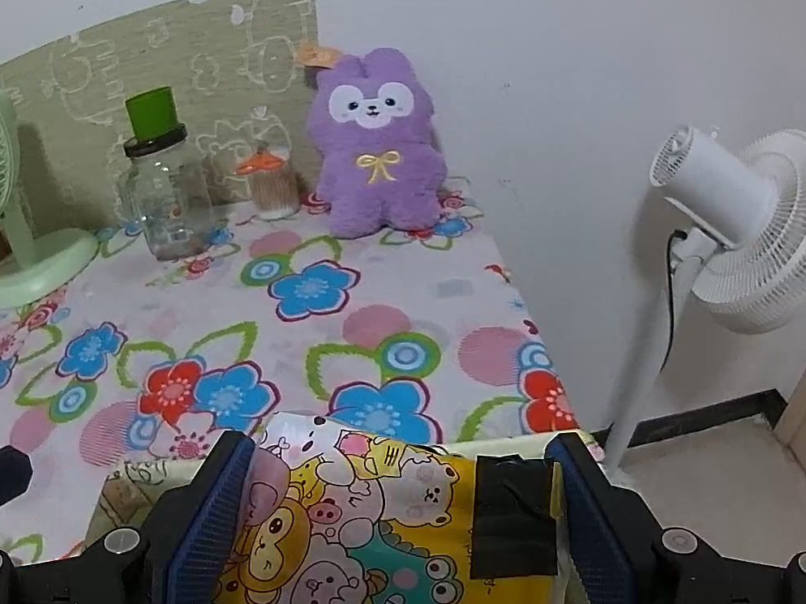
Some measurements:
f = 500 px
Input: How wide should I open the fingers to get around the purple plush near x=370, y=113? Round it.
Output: 12cm
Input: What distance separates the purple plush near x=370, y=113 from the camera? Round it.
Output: 49cm
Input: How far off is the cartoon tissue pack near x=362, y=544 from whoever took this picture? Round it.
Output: 9cm
